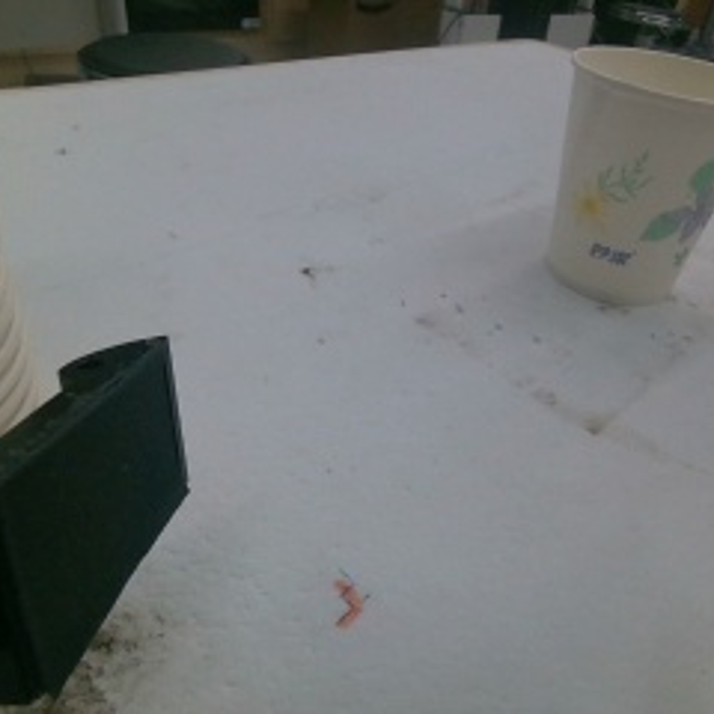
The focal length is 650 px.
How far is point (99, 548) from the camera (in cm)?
7.2
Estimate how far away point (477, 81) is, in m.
0.510
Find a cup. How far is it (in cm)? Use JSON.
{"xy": [664, 114], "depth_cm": 20.6}
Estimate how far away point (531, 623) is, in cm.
14.0
